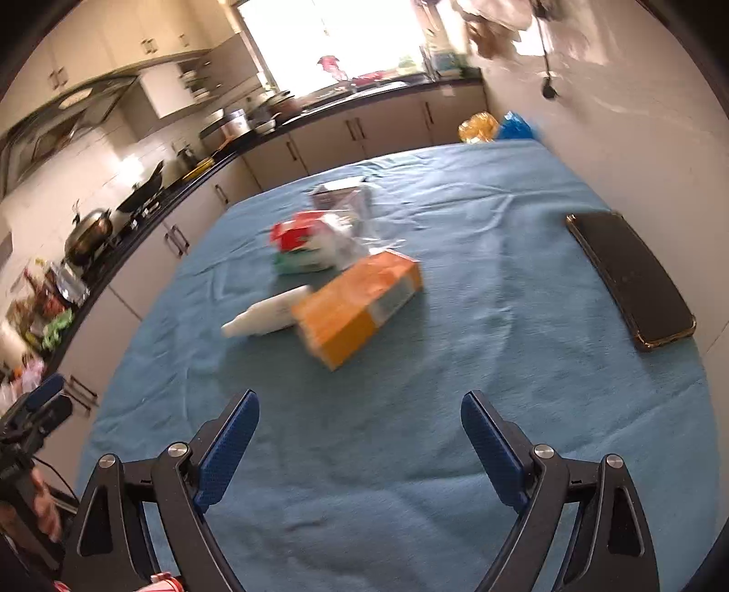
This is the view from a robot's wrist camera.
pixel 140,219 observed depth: 94.0 cm
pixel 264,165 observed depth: 145.6 cm
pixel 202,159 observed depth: 153.6 cm
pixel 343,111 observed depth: 116.7 cm
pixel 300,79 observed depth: 143.4 cm
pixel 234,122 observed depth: 127.6 cm
